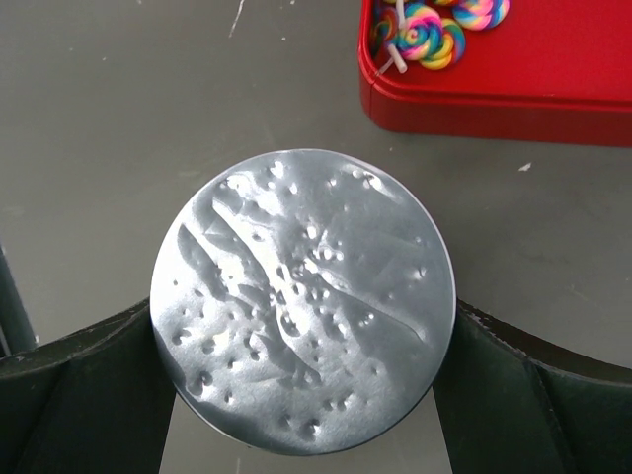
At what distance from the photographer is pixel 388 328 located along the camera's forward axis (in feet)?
0.327

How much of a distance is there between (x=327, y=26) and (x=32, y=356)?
20.7cm

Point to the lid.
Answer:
(301, 307)

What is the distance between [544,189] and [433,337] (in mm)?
142

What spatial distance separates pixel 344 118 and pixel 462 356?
147 millimetres

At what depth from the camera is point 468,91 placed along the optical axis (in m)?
0.150

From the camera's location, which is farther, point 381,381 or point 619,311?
point 619,311

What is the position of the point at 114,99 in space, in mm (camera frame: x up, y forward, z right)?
(85, 230, -121)

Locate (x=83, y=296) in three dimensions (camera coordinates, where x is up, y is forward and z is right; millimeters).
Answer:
(-34, 233, -141)

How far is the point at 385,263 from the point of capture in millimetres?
104

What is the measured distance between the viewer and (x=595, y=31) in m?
0.191

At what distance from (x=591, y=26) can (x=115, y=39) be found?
0.860ft

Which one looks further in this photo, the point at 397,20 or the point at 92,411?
the point at 397,20

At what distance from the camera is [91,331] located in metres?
0.095

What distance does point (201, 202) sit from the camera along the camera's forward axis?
0.357 feet

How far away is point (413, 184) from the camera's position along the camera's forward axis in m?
0.207

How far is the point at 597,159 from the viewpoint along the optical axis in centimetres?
19.5

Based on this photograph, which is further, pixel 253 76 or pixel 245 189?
pixel 253 76
